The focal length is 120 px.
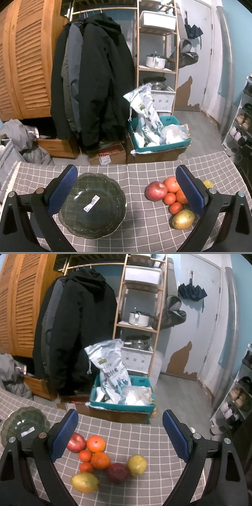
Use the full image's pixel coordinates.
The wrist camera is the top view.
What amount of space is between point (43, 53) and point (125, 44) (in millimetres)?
583

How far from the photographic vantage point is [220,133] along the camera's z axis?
1.294 m

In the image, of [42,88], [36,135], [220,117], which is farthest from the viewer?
[220,117]

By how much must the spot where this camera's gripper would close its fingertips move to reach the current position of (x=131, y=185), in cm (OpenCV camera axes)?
(2.1, 17.5, 26.3)

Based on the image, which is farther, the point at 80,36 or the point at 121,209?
the point at 80,36

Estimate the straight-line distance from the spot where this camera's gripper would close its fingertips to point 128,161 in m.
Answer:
0.729

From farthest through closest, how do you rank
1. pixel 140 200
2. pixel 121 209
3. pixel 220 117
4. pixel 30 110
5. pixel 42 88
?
1. pixel 220 117
2. pixel 30 110
3. pixel 42 88
4. pixel 140 200
5. pixel 121 209

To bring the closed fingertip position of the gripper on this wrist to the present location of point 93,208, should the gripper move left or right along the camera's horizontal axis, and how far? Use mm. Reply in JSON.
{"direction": "left", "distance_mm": 113}

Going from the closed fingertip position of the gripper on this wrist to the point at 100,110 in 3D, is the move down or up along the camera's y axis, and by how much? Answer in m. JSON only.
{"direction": "up", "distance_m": 0.123}

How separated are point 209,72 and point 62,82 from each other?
6.510 feet

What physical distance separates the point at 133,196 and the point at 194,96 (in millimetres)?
1853

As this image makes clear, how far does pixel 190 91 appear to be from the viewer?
162.6cm

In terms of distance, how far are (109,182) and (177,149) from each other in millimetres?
478

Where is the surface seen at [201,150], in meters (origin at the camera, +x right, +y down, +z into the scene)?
(0.807, 0.250, 1.059)

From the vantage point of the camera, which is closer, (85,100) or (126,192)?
(126,192)

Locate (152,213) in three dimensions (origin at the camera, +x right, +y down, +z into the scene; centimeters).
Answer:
(8.7, 28.9, 31.0)

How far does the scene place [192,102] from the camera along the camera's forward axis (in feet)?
5.696

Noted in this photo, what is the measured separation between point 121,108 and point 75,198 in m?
0.503

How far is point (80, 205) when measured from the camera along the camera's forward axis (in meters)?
0.330

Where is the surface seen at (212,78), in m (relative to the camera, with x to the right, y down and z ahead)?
(1.357, -0.755, 1.394)

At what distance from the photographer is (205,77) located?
1474mm

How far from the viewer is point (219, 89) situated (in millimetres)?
1326

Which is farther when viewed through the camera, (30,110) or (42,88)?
(30,110)

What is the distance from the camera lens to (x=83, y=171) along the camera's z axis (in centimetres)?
44.2

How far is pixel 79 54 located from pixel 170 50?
81.9 cm

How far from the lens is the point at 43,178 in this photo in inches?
15.40

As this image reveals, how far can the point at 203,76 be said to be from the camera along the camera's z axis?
4.819ft
